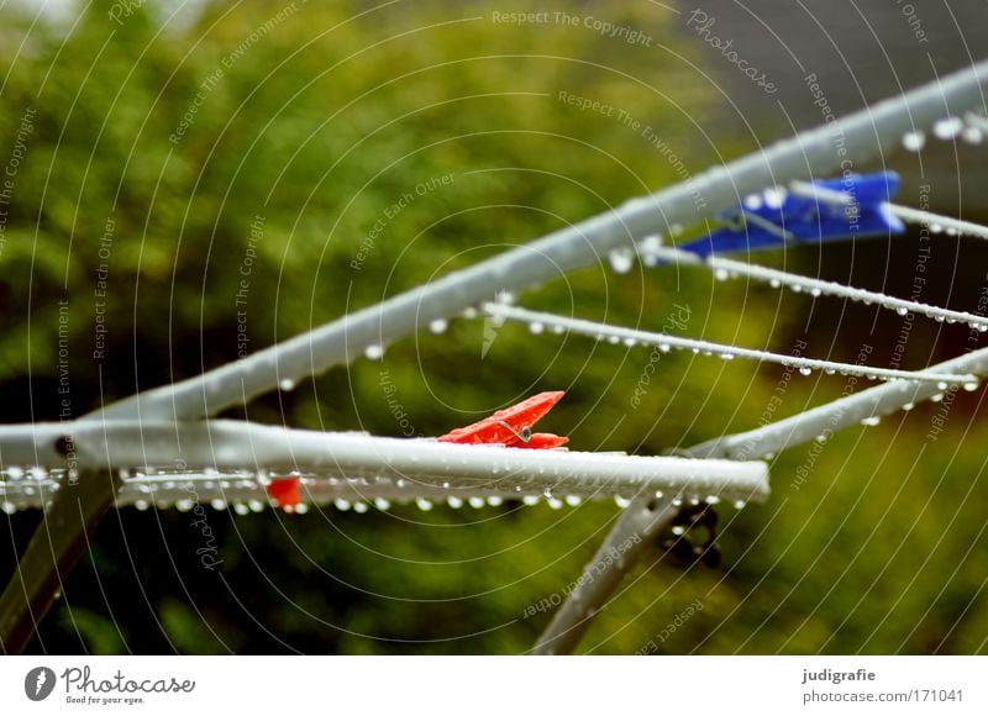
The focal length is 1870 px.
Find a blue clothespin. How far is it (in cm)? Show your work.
Location: (805, 214)
Opposite edges: (677, 246), (894, 194)
Apparent size = √((894 - 677)² + (246 - 194)²) = 223 px
Real size ≈ 7.5 cm
Depth = focal length · real size / apparent size = 1870 · 7.5 / 223 = 62.9 cm
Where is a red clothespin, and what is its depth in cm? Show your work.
Location: (513, 426)
Opposite edges: (440, 441), (565, 394)
Apparent size = √((565 - 440)² + (441 - 394)²) = 134 px
Real size ≈ 4.5 cm
Depth = focal length · real size / apparent size = 1870 · 4.5 / 134 = 62.8 cm
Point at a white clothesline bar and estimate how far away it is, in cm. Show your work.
Location: (720, 347)
Opposite edges: (483, 306), (976, 388)
Apparent size = √((976 - 483)² + (388 - 306)²) = 500 px
Real size ≈ 17.8 cm
Depth = focal length · real size / apparent size = 1870 · 17.8 / 500 = 66.6 cm
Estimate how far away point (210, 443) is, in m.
0.533
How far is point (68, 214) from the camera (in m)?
0.850
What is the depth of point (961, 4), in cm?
88.6
